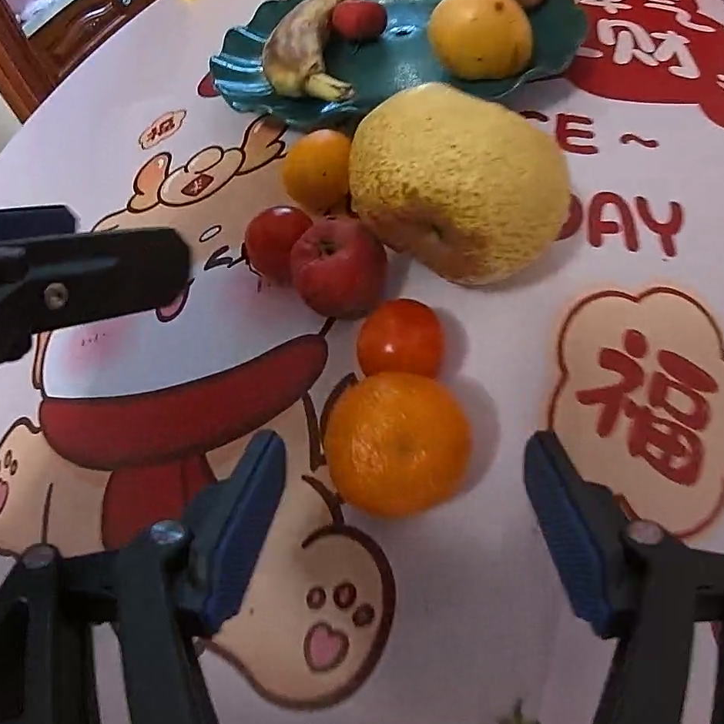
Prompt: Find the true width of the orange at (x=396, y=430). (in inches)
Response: About 1.5 in.

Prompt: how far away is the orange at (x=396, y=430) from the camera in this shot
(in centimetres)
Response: Its depth is about 11.5 cm.

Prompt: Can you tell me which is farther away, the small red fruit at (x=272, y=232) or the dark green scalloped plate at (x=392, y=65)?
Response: Farther: the dark green scalloped plate

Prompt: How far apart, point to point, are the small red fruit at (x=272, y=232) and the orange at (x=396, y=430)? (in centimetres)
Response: Around 9.6 cm.

